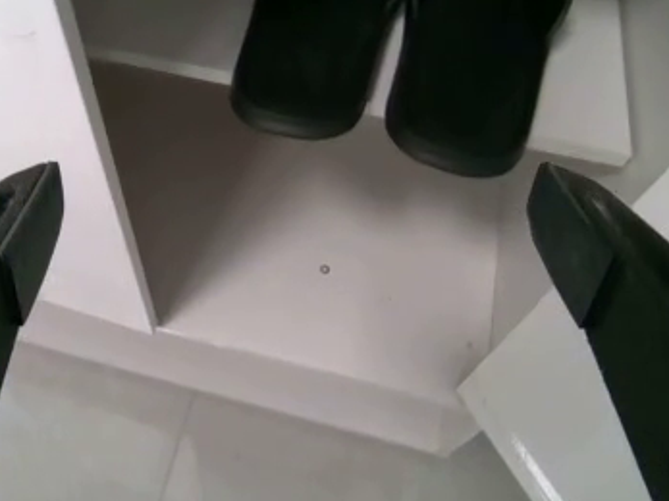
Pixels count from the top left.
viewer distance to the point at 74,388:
63.5 cm
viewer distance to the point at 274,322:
53.3 cm
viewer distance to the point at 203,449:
62.5 cm
